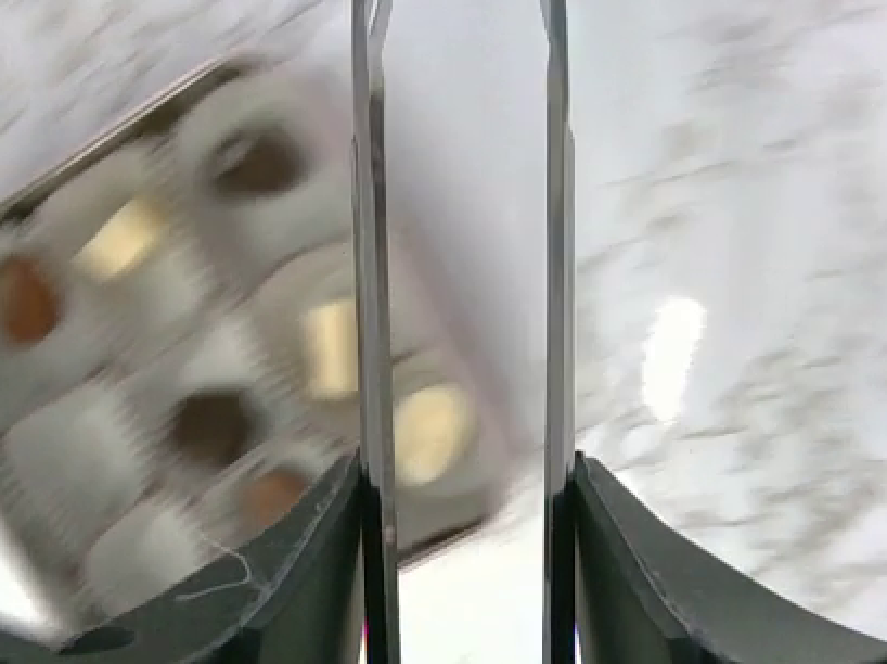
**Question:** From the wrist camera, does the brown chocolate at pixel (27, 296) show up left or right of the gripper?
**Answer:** left

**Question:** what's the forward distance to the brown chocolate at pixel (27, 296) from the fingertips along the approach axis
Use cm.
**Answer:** 14.8

